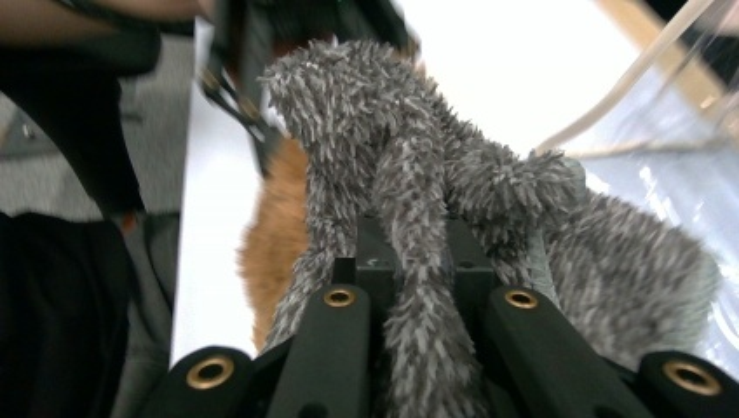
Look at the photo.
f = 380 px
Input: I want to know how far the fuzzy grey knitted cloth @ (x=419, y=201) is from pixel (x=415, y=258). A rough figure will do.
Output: 15 mm
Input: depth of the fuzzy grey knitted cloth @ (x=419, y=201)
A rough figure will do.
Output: 89 mm
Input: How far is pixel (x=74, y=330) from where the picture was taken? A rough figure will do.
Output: 298 mm
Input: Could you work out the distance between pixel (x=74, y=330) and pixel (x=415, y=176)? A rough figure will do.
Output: 336 mm
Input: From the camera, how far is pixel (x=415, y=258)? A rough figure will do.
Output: 80 mm
